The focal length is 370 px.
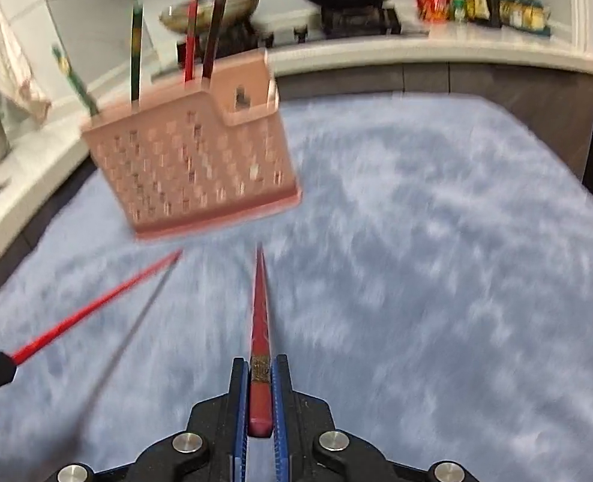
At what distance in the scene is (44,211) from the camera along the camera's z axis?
20.93 inches

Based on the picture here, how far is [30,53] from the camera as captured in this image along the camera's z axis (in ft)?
2.40

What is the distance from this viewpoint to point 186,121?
11.85 inches

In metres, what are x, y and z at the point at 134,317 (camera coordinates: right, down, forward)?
(-0.135, 0.063, 0.286)

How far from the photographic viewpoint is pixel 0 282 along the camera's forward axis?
16.24 inches

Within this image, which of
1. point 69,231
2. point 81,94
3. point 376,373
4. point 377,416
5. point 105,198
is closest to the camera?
point 377,416

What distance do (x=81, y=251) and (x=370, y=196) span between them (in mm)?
329

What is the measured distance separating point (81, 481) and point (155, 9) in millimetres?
1560

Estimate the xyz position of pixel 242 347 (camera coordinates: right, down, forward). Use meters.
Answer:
(-0.037, 0.073, 0.247)

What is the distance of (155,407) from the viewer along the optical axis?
21.7cm

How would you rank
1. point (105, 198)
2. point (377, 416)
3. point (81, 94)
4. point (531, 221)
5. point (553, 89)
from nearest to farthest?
point (377, 416), point (531, 221), point (81, 94), point (105, 198), point (553, 89)

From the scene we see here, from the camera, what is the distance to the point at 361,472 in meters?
0.06

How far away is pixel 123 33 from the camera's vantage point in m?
1.05

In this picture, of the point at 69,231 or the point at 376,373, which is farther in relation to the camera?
the point at 69,231

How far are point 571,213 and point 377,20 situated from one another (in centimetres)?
91.7

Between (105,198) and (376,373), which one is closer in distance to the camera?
(376,373)

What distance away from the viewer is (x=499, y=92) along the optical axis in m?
0.81

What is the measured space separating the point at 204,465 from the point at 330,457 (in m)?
0.03

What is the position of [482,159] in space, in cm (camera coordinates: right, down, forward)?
(20.7, -9.4, 37.1)

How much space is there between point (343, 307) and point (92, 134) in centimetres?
26.8

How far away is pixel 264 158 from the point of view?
0.34 metres

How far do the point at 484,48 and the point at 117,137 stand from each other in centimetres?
84.8

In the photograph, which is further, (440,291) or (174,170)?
(174,170)
